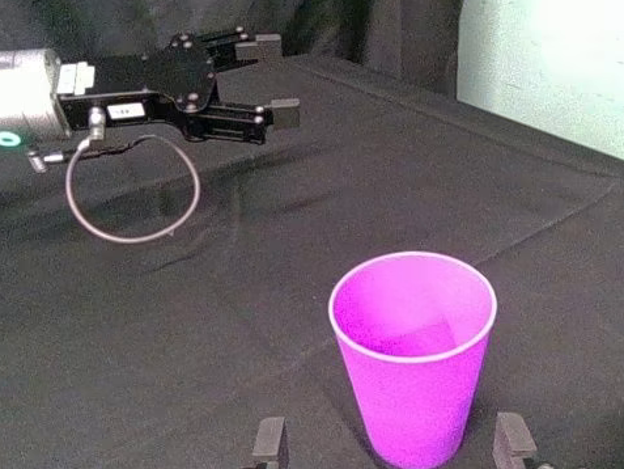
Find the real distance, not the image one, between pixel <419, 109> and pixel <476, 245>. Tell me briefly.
About 27.1 centimeters apart.

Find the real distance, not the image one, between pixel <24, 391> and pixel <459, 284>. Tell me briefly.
About 25.2 centimeters apart.

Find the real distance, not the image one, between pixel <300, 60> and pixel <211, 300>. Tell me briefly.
About 55.3 centimeters apart.

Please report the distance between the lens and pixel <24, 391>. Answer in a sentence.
Pixel <24, 391> sits about 30.1 centimeters away.

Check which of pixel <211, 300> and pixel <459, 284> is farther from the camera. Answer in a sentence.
Pixel <211, 300> is further.

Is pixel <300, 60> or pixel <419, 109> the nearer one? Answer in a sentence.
It's pixel <419, 109>.

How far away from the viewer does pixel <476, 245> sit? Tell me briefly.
About 35.5 centimeters from the camera.

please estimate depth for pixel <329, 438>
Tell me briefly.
About 24.2 centimeters from the camera.

